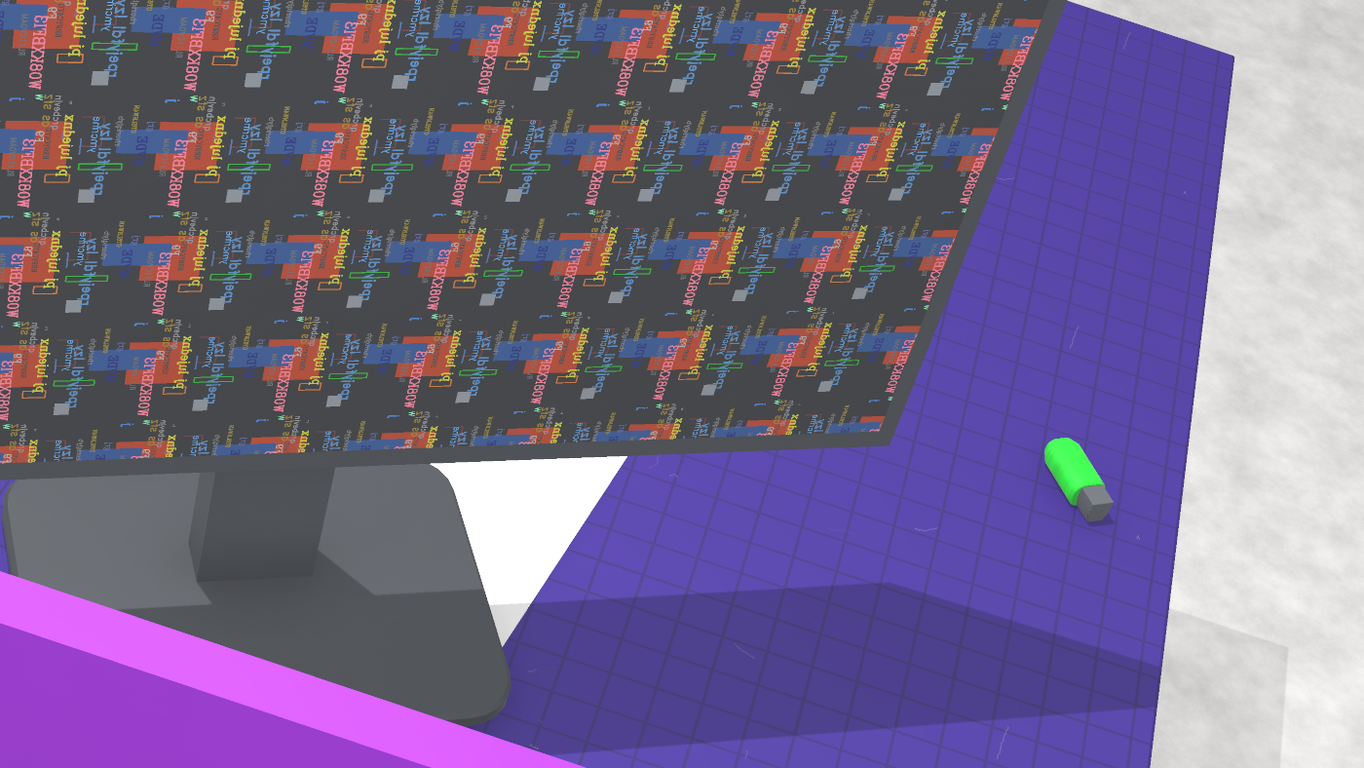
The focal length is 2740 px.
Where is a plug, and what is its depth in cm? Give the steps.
Pixel: (1078, 479)
Edges: (1053, 439), (1102, 518)
Size in pixels = sqrt((1102 - 1053)^2 + (518 - 439)^2) = 93 px
True size: about 5.2 cm
Distance from the camera = focal length * true size / size in pixels = 2740 * 5.2 / 93 = 153.2 cm
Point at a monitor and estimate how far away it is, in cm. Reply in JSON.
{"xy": [451, 280], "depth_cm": 117.4}
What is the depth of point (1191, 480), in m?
2.760
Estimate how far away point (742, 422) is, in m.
1.293
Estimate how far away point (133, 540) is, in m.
1.289
